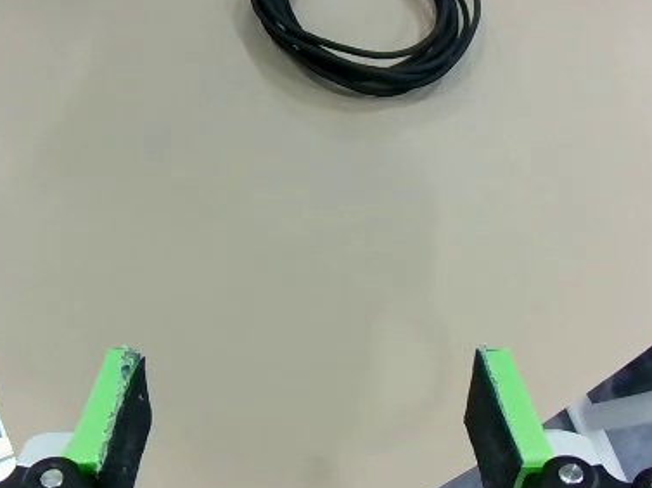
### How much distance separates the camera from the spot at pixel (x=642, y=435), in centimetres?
127.3

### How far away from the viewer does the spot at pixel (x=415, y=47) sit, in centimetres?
36.3

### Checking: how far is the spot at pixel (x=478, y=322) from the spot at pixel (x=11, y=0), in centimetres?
33.5

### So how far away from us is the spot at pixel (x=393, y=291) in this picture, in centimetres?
32.1

